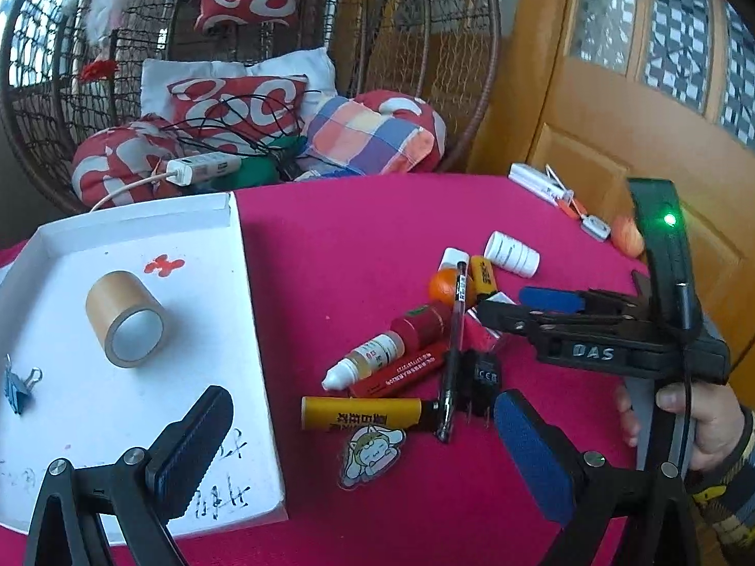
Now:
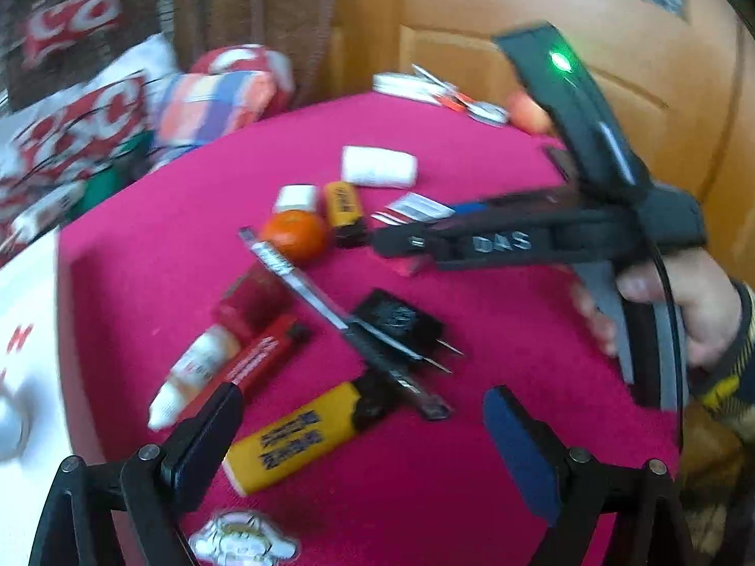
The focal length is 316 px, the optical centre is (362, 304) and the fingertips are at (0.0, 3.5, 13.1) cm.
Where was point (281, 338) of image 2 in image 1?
[437, 357]
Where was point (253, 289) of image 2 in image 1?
[428, 317]
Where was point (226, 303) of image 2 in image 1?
[406, 318]
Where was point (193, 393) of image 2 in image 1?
[367, 373]
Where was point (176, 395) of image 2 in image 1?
[353, 370]
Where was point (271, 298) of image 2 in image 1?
[437, 328]
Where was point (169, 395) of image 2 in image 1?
[346, 368]
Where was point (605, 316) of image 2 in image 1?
[636, 415]
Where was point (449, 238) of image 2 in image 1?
[554, 338]
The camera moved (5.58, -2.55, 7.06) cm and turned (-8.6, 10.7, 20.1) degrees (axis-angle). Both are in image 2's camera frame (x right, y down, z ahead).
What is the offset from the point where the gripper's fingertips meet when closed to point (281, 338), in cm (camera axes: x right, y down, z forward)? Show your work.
Match in image 1: (437, 357)
Lens distortion: small
With the camera's turn undone = (437, 357) rotated by (8.6, -10.7, -20.1) degrees = (382, 291)
Parallax in x = 382 - 281 = 101 px
Pixels from centre = 382 - 362 = 20 px
Depth = (focal length · move right - pixels from centre · move ahead) / parallax = (316 · 5.58 - 20 · 7.06) / 101 = (1763.28 - 141.2) / 101 = 1622.08 / 101 = 16.1 cm
Right of the camera = (x - centre x) · depth / focal length = (281 - 362) · 16.1 / 316 = -4.1 cm
Down from the camera = (y - centre y) · depth / focal length = (338 - 304) · 16.1 / 316 = 1.7 cm
Offset = (right, down, depth) - fingertips = (-4.1, 1.7, 16.1) - (0.0, 3.5, 13.1) = (-4.1, -1.8, 3.0) cm
Between the fingers? no
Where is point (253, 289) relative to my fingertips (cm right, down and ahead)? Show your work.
Match in image 1: (428, 317)
Lens distortion: small
With the camera's turn undone = (428, 317) rotated by (8.6, -10.7, -20.1) degrees = (362, 257)
Parallax in x = 362 - 253 = 109 px
Pixels from centre = 362 - 362 = 0 px
Depth = (focal length · move right - pixels from centre · move ahead) / parallax = (316 · 5.58 - 0 · 7.06) / 109 = (1763.28 - 0) / 109 = 1763.28 / 109 = 16.2 cm
Right of the camera ≈ -5.8 cm
Down from the camera ≈ -0.8 cm
Offset = (right, down, depth) - fingertips = (-5.8, -0.8, 16.2) - (0.0, 3.5, 13.1) = (-5.8, -4.3, 3.1) cm
Between the fingers? no
